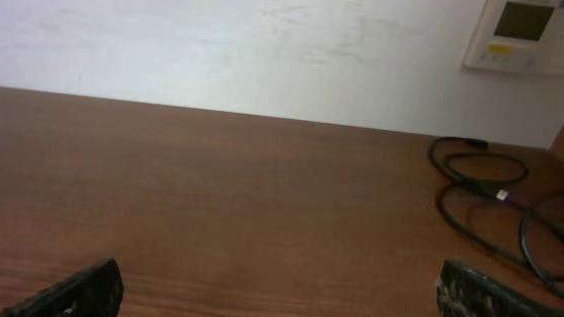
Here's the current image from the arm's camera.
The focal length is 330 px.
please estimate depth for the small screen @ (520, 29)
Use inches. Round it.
21 in
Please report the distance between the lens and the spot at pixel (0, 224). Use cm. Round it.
31 cm
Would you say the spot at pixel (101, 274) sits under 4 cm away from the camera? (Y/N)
N
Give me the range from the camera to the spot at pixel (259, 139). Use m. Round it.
0.54 m
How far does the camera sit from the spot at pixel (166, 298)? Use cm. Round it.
27 cm
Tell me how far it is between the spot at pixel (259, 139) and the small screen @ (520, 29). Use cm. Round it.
47 cm
